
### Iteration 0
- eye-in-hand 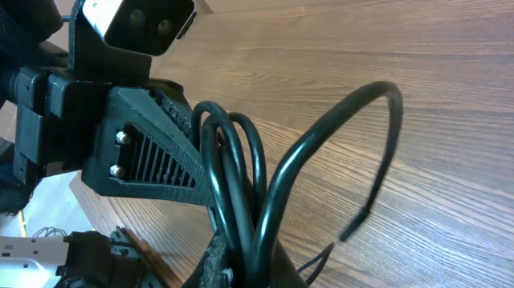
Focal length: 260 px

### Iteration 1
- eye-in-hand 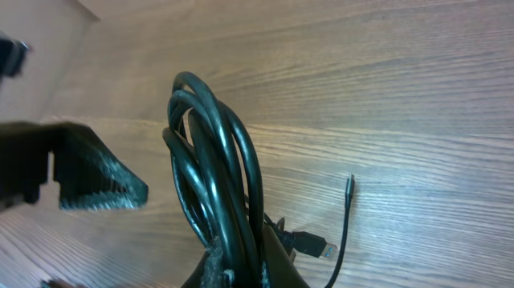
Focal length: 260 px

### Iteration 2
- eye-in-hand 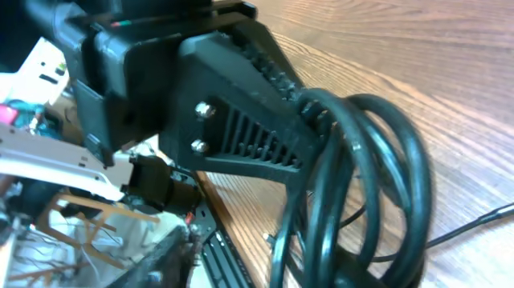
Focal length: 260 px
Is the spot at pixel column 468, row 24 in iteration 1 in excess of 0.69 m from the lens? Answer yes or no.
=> no
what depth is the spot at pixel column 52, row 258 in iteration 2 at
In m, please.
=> 2.254
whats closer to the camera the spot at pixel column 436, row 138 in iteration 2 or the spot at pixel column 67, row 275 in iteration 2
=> spot at pixel column 436, row 138 in iteration 2
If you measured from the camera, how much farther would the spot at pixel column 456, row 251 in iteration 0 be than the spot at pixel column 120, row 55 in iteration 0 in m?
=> 0.131
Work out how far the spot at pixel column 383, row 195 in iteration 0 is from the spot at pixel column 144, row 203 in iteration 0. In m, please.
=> 0.520
